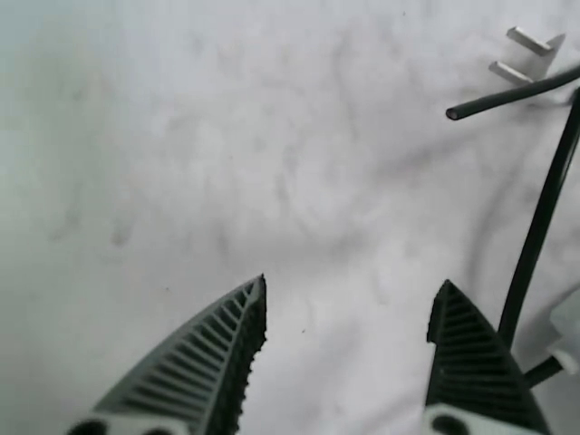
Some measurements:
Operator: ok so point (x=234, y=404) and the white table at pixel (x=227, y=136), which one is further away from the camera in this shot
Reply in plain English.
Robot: In this photo, of point (x=234, y=404) and the white table at pixel (x=227, y=136), the more distant one is the white table at pixel (x=227, y=136).
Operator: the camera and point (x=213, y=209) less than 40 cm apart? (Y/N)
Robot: Y
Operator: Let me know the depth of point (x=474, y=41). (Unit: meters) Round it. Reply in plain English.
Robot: The depth of point (x=474, y=41) is 0.13 m.
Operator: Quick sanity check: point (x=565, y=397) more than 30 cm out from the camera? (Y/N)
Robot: N
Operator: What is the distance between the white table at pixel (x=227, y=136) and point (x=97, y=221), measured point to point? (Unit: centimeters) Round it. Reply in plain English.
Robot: Going straight from the white table at pixel (x=227, y=136) to point (x=97, y=221) covers 6 cm.
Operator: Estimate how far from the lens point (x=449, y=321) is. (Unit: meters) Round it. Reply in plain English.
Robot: The range from the camera to point (x=449, y=321) is 0.10 m.
